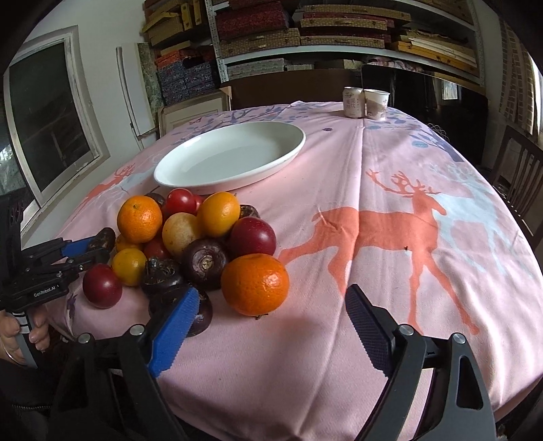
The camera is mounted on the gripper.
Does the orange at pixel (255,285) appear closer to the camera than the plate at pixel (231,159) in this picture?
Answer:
Yes.
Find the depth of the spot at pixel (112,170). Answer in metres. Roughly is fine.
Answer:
That's 1.11 metres.
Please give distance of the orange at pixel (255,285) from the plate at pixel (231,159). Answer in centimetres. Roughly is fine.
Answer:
My estimate is 28 centimetres.
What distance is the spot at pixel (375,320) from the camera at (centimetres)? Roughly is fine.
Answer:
Somewhere near 7 centimetres.
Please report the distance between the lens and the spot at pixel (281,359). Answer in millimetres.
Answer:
Estimated at 106 millimetres.
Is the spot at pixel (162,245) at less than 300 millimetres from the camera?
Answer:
Yes.
